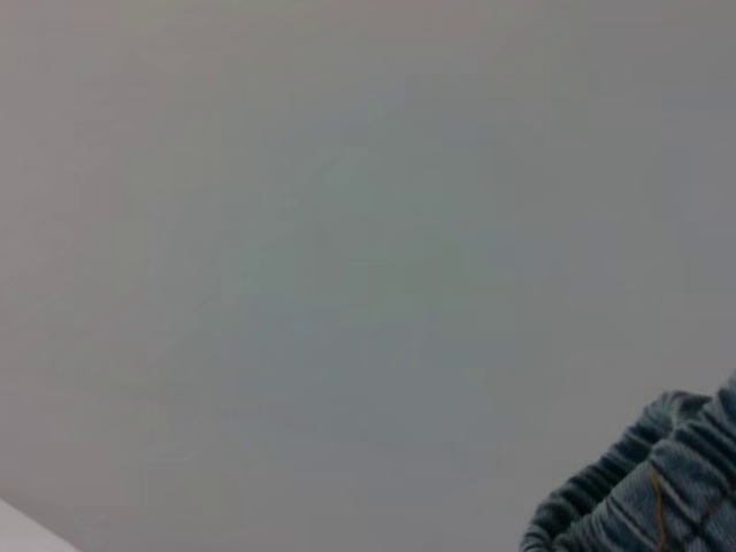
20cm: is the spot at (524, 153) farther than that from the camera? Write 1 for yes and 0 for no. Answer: 1
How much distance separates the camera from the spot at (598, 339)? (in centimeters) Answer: about 39.6cm
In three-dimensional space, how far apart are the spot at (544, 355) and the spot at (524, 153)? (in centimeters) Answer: about 13.2cm
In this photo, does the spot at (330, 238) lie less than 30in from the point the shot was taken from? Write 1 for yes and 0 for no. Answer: 1
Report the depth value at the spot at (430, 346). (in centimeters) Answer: about 42.1cm
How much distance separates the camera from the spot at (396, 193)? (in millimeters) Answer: about 361mm
